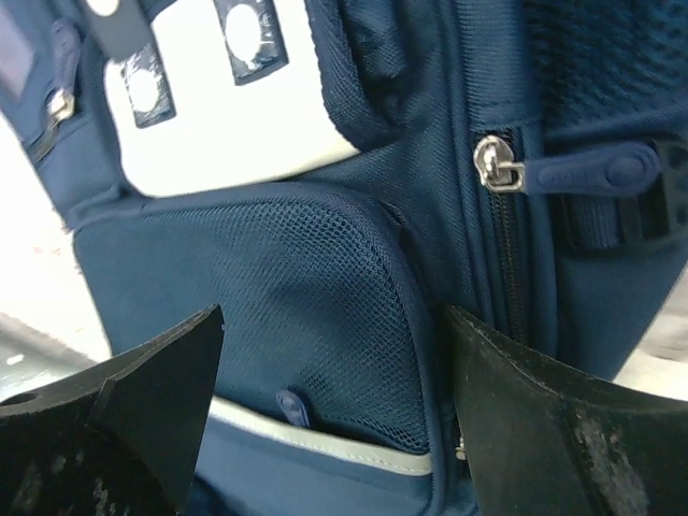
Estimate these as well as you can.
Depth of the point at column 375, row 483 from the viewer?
6.1 inches.
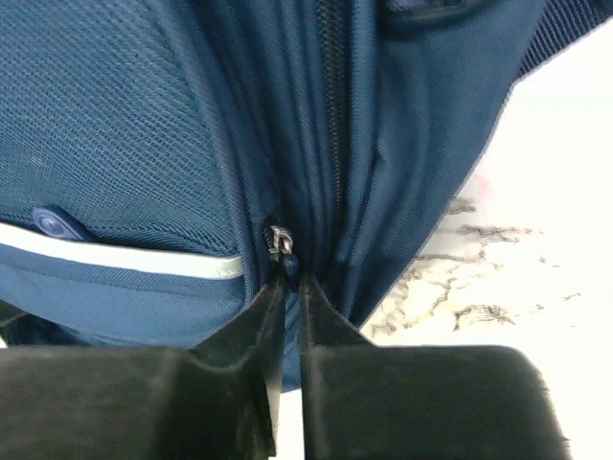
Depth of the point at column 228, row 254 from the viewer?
5.5 inches.
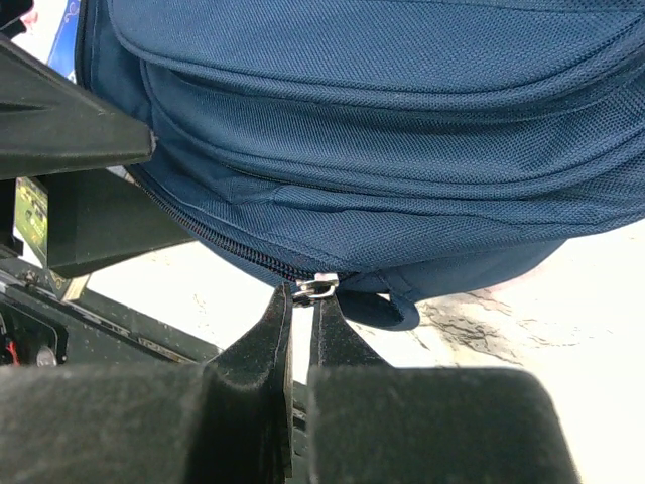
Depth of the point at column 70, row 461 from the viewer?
1.2 inches.
